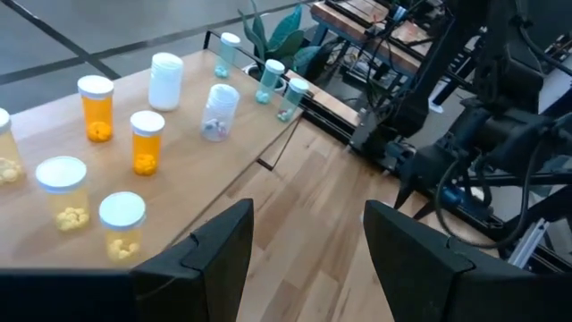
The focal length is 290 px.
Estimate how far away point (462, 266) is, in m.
0.061
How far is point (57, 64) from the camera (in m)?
1.733
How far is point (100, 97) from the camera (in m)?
0.251
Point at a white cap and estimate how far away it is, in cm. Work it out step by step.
Location: (121, 207)
Edges: (122, 191), (122, 230)
Size in pixels = 230 - 191 = 39 px
Actual size ≈ 2.6 cm
Distance from the camera = focal length × actual size / size in pixels = 290 × 2.6 / 39 = 19.3 cm
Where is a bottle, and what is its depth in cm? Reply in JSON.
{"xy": [167, 68], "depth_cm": 31.9}
